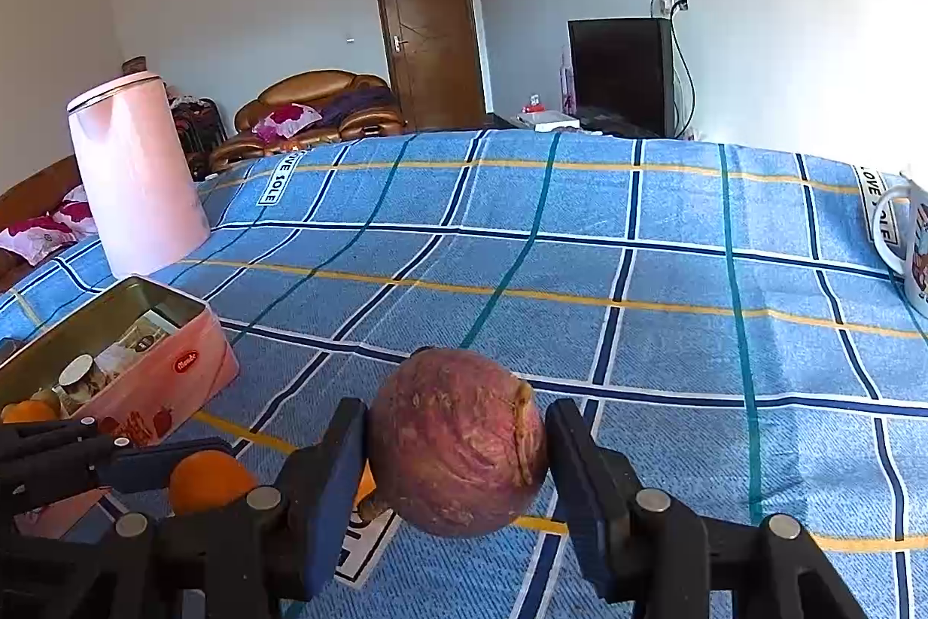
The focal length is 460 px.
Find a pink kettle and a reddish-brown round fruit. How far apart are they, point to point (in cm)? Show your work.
Pink kettle: at (137, 175), depth: about 39.3 cm
Reddish-brown round fruit: at (458, 442), depth: about 9.5 cm
Gap in the image plane: about 36.8 cm
Depth gap = 39.3 - 9.5 = 29.8 cm
Total distance = sqrt(gap in the image plane^2 + depth gap^2) = sqrt(36.8^2 + 29.8^2) = 47.4 cm
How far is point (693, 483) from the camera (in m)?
0.157
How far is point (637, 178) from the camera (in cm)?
35.9
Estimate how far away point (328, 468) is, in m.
0.086
